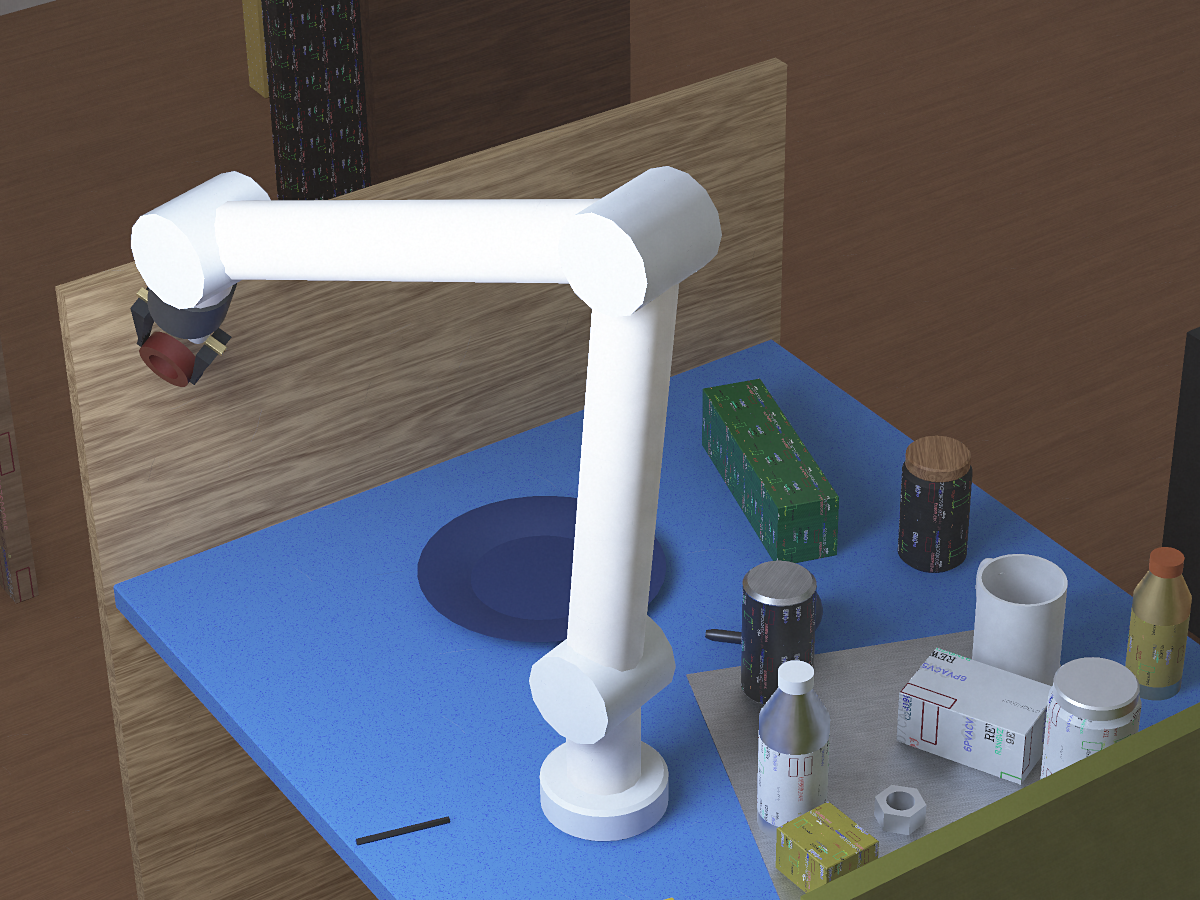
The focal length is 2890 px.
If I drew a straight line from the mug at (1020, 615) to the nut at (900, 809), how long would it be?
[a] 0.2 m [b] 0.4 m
a

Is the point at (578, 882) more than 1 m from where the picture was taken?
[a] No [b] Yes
b

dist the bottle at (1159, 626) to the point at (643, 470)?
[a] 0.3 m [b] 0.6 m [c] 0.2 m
b

